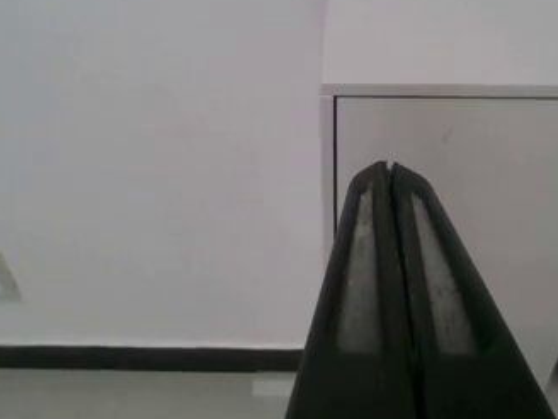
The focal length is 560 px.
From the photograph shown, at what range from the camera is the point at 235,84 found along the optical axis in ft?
2.21

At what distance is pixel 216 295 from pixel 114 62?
411mm

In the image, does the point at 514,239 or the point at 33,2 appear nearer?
the point at 514,239

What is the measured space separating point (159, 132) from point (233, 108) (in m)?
0.11

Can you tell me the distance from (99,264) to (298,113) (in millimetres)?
419

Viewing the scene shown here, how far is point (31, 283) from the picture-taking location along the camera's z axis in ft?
3.10

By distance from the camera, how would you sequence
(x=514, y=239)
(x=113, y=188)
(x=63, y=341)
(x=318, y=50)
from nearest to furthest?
(x=514, y=239)
(x=318, y=50)
(x=113, y=188)
(x=63, y=341)

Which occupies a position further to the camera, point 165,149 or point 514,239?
point 165,149

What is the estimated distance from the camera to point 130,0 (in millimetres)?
624

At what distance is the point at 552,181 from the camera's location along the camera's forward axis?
408 millimetres

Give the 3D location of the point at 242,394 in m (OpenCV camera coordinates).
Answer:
(-0.063, 0.330, 1.013)

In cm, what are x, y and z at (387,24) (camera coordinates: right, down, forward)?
(8.7, -14.8, 44.0)

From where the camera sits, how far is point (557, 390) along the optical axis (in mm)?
823

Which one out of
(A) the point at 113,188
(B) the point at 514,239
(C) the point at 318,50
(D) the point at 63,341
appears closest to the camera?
(B) the point at 514,239

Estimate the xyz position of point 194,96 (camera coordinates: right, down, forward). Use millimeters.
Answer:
(-100, -137, 692)

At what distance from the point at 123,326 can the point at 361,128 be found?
742 mm

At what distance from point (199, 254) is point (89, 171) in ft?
0.65

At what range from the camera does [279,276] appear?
2.902 feet

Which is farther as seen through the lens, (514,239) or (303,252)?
(303,252)

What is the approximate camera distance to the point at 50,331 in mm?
1023

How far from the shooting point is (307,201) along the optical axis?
0.78 metres

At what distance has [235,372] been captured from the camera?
3.421ft

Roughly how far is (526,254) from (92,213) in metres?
0.61
